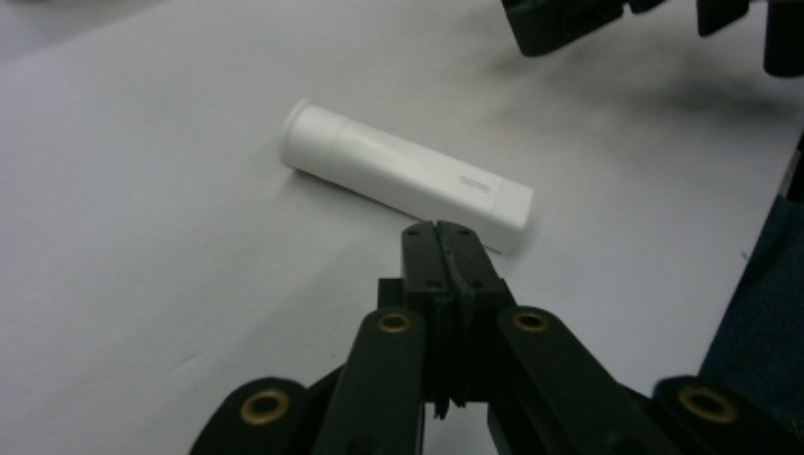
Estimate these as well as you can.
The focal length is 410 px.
I need the width of the white tube near (383,165).
2.4 cm

What size is the white tube near (383,165) along its longest edge?
8.7 cm

what depth is the white tube near (383,165) at
14.1 cm

